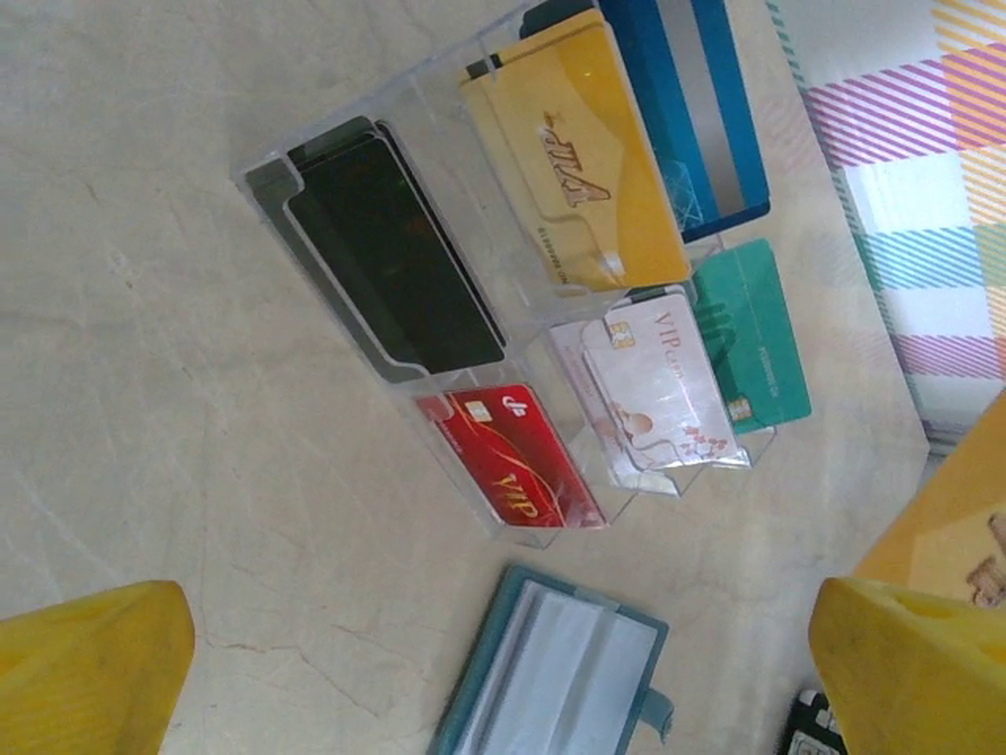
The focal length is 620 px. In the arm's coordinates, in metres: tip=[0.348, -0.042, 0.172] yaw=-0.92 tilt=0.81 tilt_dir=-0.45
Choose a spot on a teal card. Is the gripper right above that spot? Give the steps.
Teal card: pixel (742, 315)
Spot straight below the gripper: (180, 449)
Gap right in the image ≈ 0.174 m
Gap up in the image ≈ 0.041 m
Image right, in the arm's axes = (cos(yaw), sin(yaw)) = (cos(-0.92), sin(-0.92)) = (0.606, -0.796)
Image up, in the arm's axes = (-sin(yaw), cos(yaw)) = (0.796, 0.606)
Move = gap right * image right + gap up * image up = 0.174 * (0.606, -0.796) + 0.041 * (0.796, 0.606) = (0.138, -0.114) m
New position = tip + move = (0.348, -0.042) + (0.138, -0.114) = (0.486, -0.156) m
Distance to move = sqrt(0.138^2 + (-0.114)^2) = 0.179 m
Lined up (within 0.02 m)? 0.179 >= 0.02, so no
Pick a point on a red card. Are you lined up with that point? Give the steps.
Red card: pixel (497, 428)
Spot straight below the gripper: (180, 449)
Gap right in the image ≈ 0.110 m
Gap up in the image ≈ -0.004 m
Image right, in the arm's axes = (cos(yaw), sin(yaw)) = (cos(-0.92), sin(-0.92)) = (0.606, -0.796)
Image up, in the arm's axes = (-sin(yaw), cos(yaw)) = (0.796, 0.606)
Move = gap right * image right + gap up * image up = 0.110 * (0.606, -0.796) + (-0.004) * (0.796, 0.606) = (0.063, -0.090) m
New position = tip + move = (0.348, -0.042) + (0.063, -0.090) = (0.411, -0.132) m
Distance to move = sqrt(0.063^2 + (-0.090)^2) = 0.110 m
Lined up (within 0.02 m)? 0.110 >= 0.02, so no
